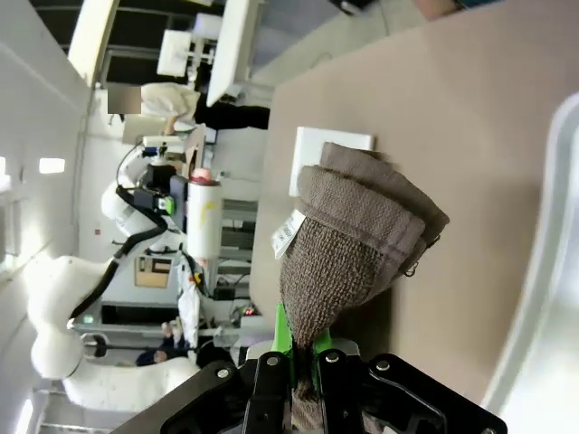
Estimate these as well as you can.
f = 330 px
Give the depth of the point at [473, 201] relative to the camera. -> Relative to the camera, the point at [473, 201] sits at a depth of 0.304 m.
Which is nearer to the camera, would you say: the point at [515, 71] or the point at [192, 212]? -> Out of the point at [515, 71] and the point at [192, 212], closest to the camera is the point at [515, 71].
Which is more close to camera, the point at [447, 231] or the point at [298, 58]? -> The point at [447, 231] and the point at [298, 58] differ in depth, and the closer of them is the point at [447, 231].
